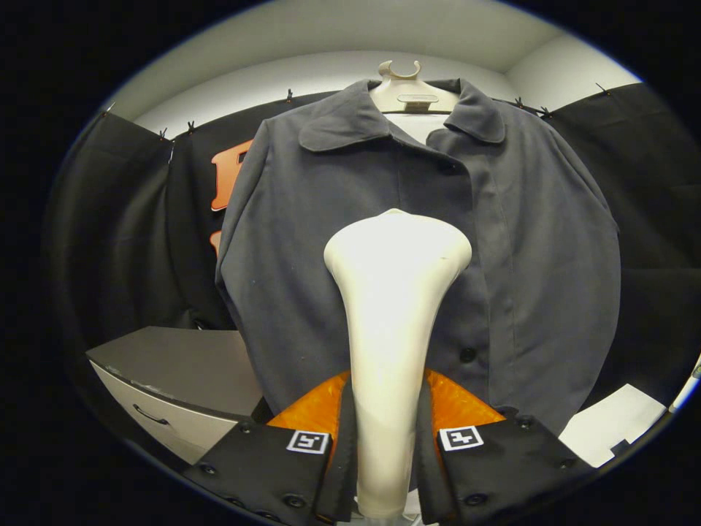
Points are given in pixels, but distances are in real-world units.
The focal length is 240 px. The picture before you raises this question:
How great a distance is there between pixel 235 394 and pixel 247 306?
173 millimetres

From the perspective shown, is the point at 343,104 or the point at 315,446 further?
the point at 343,104

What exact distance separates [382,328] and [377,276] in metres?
0.034

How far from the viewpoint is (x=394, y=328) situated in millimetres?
119

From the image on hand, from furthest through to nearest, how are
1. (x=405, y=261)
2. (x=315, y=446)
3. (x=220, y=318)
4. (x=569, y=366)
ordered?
(x=220, y=318), (x=569, y=366), (x=405, y=261), (x=315, y=446)

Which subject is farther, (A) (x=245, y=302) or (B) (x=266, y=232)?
(B) (x=266, y=232)

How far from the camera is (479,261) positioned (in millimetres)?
185

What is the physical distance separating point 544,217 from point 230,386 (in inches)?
17.35

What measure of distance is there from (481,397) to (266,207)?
29.3cm

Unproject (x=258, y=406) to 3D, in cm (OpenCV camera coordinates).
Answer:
(-11.2, 17.9, 20.7)

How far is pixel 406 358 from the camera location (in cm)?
11.2

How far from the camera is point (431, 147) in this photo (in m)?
0.195

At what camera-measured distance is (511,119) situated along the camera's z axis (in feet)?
0.646

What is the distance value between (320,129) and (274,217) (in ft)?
0.381

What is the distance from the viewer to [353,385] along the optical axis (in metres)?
0.113

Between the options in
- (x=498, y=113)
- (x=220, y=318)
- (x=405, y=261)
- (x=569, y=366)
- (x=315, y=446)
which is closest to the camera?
(x=315, y=446)

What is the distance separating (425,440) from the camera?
60mm

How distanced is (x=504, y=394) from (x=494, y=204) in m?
0.222

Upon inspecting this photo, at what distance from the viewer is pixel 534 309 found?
17.6cm

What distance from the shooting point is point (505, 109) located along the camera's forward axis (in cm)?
20.2

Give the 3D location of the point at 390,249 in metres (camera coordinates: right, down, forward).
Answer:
(0.023, -0.009, 0.141)

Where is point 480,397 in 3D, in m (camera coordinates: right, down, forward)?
(0.119, 0.149, 0.170)
